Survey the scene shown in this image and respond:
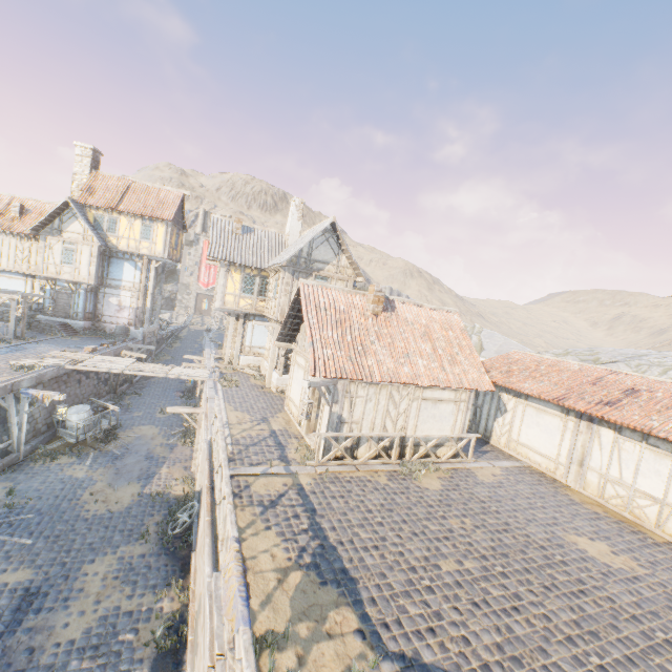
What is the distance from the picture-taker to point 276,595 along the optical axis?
19.3ft

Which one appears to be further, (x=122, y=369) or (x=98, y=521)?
(x=122, y=369)

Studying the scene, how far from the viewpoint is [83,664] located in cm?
724

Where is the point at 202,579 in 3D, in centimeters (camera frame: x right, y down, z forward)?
(-311, 565, 781)

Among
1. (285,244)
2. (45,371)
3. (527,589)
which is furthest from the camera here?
(285,244)

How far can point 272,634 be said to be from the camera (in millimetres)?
5148

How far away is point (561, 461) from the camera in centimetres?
1306

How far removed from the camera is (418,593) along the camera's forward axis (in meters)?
6.46

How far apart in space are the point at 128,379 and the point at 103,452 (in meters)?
10.7

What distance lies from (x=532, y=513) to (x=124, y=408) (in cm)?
2243

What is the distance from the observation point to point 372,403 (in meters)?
11.6

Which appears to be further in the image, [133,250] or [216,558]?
[133,250]

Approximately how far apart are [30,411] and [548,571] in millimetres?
20022

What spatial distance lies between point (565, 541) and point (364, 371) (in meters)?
7.18

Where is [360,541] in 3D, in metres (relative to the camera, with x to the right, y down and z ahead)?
(0.56, 4.69, 7.68)

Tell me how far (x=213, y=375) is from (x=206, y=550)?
1377cm

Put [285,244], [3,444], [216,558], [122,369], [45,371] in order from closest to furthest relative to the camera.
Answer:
[216,558], [3,444], [45,371], [122,369], [285,244]

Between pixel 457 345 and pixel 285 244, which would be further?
pixel 285 244

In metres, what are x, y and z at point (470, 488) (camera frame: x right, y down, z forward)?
(4.48, 5.07, 11.16)

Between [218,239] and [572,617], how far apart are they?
74.3 feet

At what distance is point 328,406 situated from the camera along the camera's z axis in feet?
36.1

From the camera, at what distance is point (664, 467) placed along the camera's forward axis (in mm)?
10242

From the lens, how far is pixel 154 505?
12.7m
